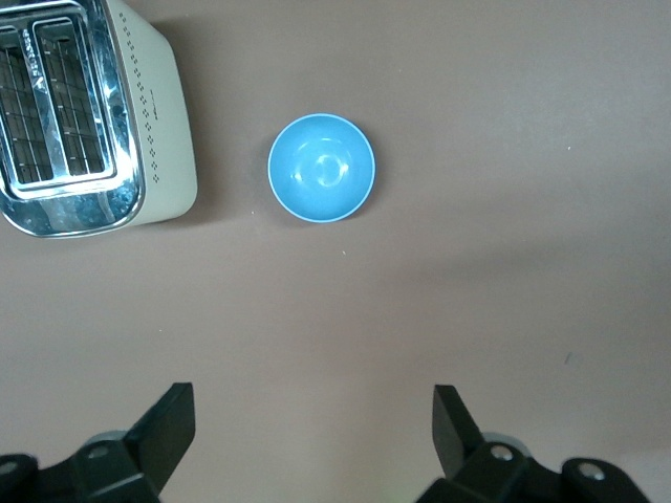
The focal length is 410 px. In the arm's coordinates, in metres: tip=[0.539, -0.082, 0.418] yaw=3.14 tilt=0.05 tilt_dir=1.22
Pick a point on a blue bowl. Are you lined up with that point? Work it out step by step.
Blue bowl: pixel (320, 161)
Spot straight below the gripper: (336, 260)
Offset right in the picture ≈ -0.018 m
Offset up in the picture ≈ 0.138 m
Picture right, in the arm's axes = (cos(yaw), sin(yaw)) = (cos(3.14), sin(3.14)) = (-1.000, 0.002)
Picture up, in the arm's axes = (-sin(yaw), cos(yaw)) = (-0.002, -1.000)
Move = offset right · picture right + offset up · picture up = -0.018 · (-1.000, 0.002) + 0.138 · (-0.002, -1.000) = (0.018, -0.138) m
New position = tip + move = (0.539, -0.082) + (0.018, -0.138) = (0.557, -0.220) m
Distance to move = √(0.018² + (-0.138)²) = 0.139 m
Lined up (within 0.02 m)? 0.139 ≥ 0.02, so no
